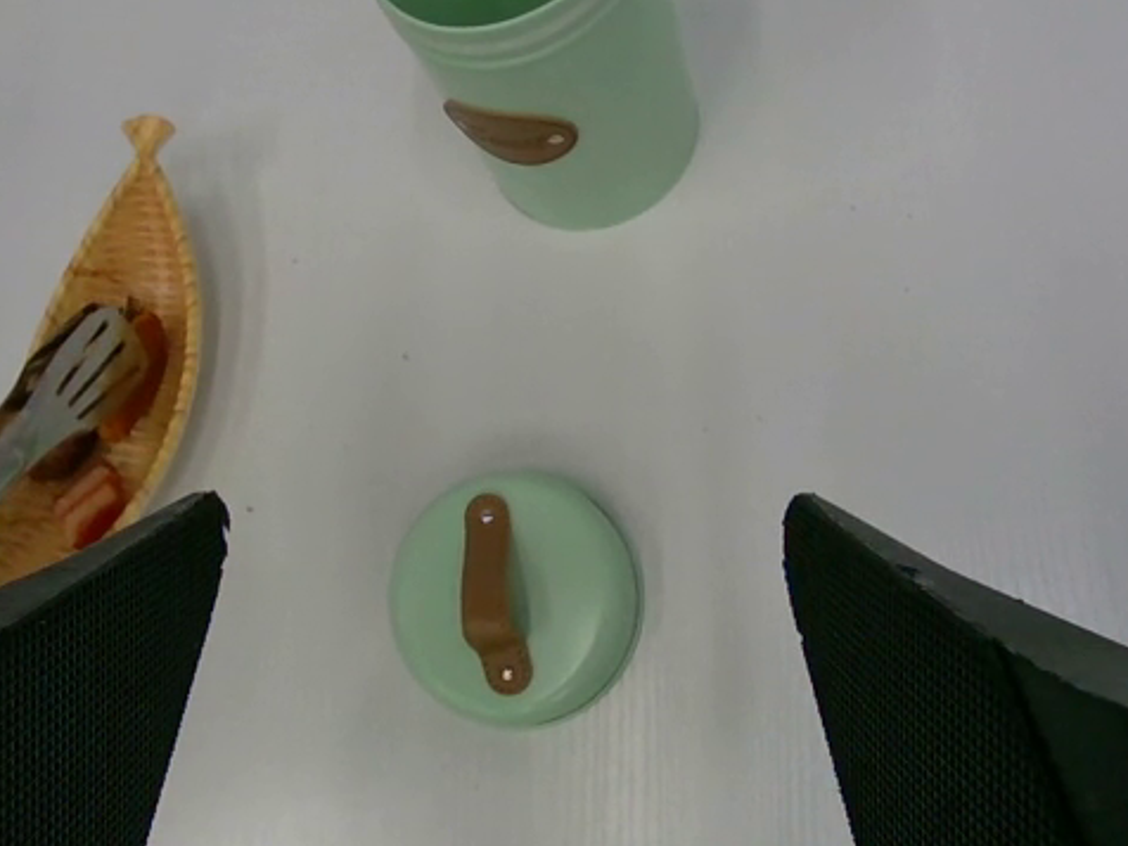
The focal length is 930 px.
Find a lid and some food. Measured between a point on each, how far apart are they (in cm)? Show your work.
Lid: pixel (515, 586), depth ≈ 37.8 cm
Food: pixel (88, 503), depth ≈ 46.0 cm
Difference in the image plane ≈ 21.4 cm
Depth difference = 46.0 − 37.8 = 8.2 cm
Total distance = √(difference in the image plane² + depth difference²) = √(21.4² + 8.2²) = 22.9 cm
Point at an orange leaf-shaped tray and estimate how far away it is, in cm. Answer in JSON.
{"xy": [136, 252], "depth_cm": 49.5}
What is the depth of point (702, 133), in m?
0.444
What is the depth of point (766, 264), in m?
0.416
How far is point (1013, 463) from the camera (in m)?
0.364
